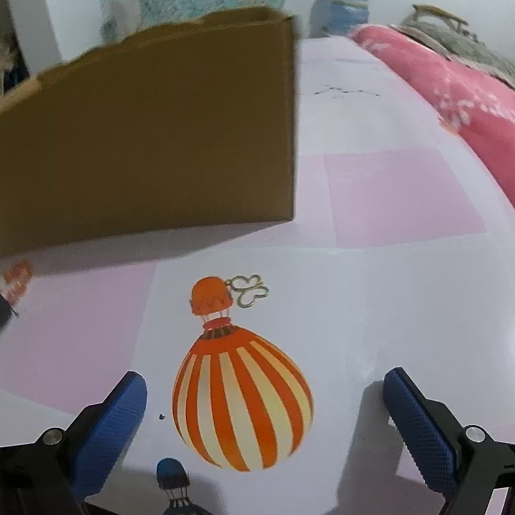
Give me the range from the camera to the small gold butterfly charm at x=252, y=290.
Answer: ~14.4 cm
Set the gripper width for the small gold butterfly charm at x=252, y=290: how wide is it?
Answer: ~1.7 cm
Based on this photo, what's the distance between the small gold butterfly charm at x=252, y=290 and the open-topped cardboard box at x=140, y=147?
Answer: ~8.9 cm
